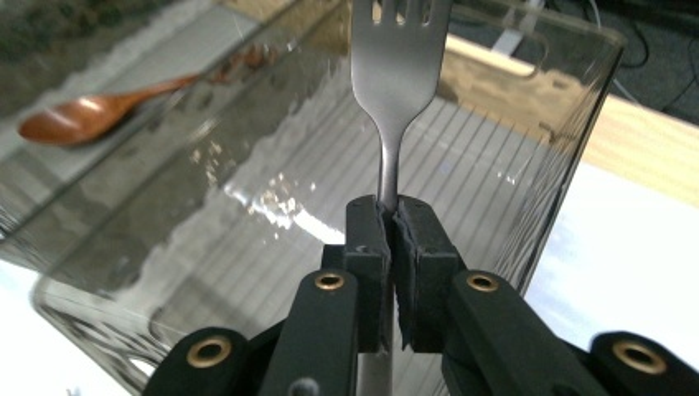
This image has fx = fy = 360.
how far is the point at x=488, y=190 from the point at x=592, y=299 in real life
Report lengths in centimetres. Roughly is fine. 8 centimetres
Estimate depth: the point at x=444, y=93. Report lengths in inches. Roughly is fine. 11 inches
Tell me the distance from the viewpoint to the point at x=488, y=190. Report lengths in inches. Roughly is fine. 9 inches
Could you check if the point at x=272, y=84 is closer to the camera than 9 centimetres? no
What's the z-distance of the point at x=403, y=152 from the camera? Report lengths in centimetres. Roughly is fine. 25 centimetres
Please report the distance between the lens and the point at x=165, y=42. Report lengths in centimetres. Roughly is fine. 32 centimetres
